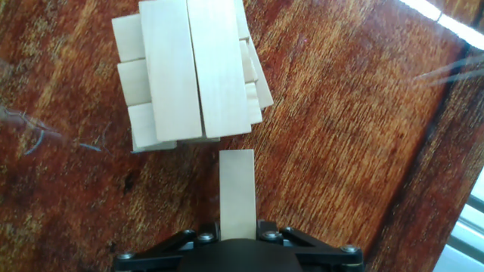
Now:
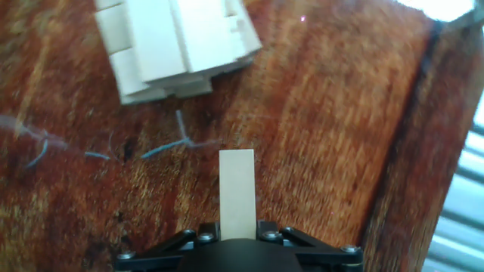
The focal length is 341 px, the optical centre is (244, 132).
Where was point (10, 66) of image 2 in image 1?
[19, 86]
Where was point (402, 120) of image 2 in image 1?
[401, 183]
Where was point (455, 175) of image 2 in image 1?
[445, 242]
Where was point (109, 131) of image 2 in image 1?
[112, 162]
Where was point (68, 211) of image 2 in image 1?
[61, 235]
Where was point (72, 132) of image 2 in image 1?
[75, 158]
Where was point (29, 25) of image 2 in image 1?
[42, 48]
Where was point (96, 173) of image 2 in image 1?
[94, 201]
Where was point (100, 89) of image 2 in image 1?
[109, 119]
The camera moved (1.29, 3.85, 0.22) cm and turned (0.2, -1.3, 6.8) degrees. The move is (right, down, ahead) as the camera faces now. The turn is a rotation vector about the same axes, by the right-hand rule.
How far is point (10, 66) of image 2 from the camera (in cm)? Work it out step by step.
Same point in image 1: (19, 86)
Lens distortion: small
With the camera's turn undone = (19, 86) rotated by (-0.2, 1.3, -6.8) degrees = (26, 114)
Shift in y = 114 - 66 = 48 px
Pixels from centre = 114 - 132 = -18 px
Depth = (focal length * move down - pixels from centre * move ahead) / shift = (341 * 3.85 - (-18) * 0.22) / 48 = (1312.85 - (-3.96)) / 48 = 1316.81 / 48 = 27.4 cm
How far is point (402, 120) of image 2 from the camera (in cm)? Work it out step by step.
Same point in image 1: (401, 183)
Lens distortion: small
With the camera's turn undone = (401, 183) rotated by (-0.2, 1.3, -6.8) degrees = (416, 165)
Shift in y = 165 - 120 = 45 px
Pixels from centre = 165 - 132 = 33 px
Depth = (focal length * move down - pixels from centre * move ahead) / shift = (341 * 3.85 - 33 * 0.22) / 45 = (1312.85 - 7.26) / 45 = 1305.59 / 45 = 29.0 cm
